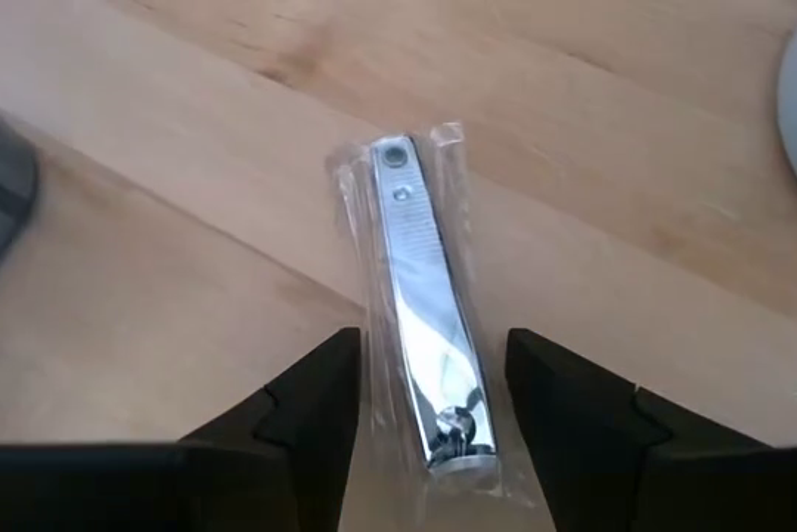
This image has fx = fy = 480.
| lens-to-silver nail clipper at (x=440, y=359) distance | 106 millimetres |
| the silver nail clipper at (x=440, y=359) max extent | 82 millimetres |
| the silver nail clipper at (x=440, y=359) width (real) | 15 millimetres |
